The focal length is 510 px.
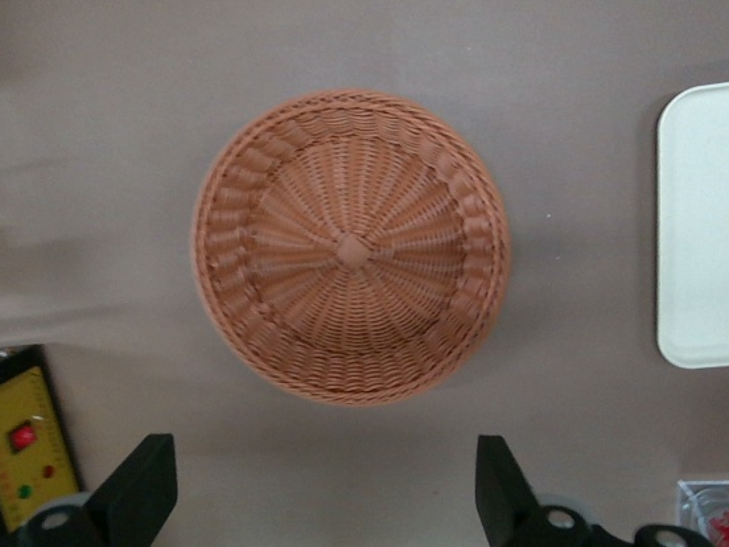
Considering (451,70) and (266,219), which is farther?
(266,219)

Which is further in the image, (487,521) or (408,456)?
(408,456)

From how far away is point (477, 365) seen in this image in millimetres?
535

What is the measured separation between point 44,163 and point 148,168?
0.383ft

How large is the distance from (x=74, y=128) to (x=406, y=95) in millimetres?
343

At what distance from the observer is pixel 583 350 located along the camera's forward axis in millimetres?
519

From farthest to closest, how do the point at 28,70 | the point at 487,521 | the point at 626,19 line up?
the point at 28,70, the point at 626,19, the point at 487,521

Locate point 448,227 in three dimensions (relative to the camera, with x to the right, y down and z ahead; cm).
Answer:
(8.0, -4.3, 49.0)

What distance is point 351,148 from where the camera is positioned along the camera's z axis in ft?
1.606

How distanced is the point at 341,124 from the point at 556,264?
0.815ft

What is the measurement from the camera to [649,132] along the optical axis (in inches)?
18.41

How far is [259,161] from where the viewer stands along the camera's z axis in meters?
0.482

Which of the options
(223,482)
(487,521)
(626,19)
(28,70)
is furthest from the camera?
(223,482)

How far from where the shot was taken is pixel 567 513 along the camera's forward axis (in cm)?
10.3

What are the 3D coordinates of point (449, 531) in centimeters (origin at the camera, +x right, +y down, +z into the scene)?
(9.8, 29.6, 58.1)

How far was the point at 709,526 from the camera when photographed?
1.630 feet

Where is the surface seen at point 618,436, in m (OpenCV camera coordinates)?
(0.268, 0.172, 0.533)

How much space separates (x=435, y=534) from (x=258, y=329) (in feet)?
1.035

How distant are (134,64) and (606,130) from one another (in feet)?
1.513

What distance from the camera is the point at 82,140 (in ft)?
1.748

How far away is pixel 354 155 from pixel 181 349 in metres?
0.288

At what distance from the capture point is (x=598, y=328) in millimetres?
511

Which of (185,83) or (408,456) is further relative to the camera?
(408,456)
